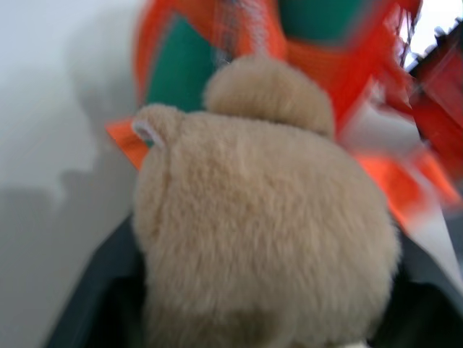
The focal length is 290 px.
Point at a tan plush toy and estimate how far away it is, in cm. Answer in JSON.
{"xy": [260, 217], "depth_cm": 5.6}
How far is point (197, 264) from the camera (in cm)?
5.5
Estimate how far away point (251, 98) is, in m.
0.079
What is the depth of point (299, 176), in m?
0.061
